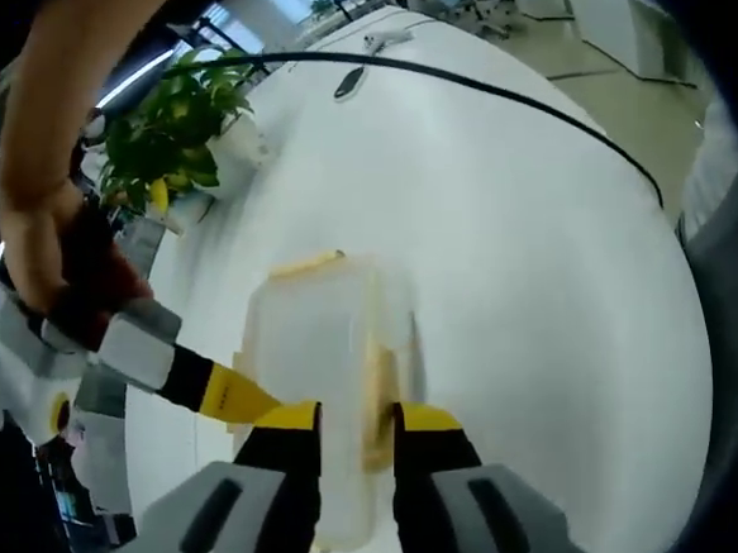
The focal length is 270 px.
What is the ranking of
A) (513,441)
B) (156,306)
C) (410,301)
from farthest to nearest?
(410,301), (513,441), (156,306)

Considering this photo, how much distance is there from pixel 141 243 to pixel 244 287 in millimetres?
2402

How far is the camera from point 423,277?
0.680ft

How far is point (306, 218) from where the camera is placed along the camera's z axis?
0.316m

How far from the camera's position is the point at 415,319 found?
196mm

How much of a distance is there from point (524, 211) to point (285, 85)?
0.989 m

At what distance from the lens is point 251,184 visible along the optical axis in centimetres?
46.9

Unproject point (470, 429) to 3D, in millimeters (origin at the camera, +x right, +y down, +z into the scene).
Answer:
(67, 99, 144)

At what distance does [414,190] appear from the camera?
0.811 ft

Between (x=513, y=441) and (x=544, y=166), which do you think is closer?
(x=513, y=441)

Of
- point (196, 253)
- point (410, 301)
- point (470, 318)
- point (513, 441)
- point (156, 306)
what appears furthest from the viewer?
point (196, 253)

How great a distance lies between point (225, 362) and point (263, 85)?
1460mm

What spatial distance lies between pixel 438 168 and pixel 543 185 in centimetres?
10.5

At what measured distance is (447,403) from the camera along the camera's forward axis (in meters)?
0.159

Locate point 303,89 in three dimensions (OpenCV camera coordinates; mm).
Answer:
(-183, -540, 613)

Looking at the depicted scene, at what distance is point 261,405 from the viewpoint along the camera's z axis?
0.114 metres

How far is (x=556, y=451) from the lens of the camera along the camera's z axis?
10.8 cm

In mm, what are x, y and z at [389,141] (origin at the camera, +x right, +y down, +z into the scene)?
(26, -167, 300)

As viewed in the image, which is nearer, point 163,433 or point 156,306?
point 156,306

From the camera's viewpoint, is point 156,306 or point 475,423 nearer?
point 156,306

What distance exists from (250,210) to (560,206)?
0.437 m

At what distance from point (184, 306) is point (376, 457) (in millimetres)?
492

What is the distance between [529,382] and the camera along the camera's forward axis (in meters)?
0.138
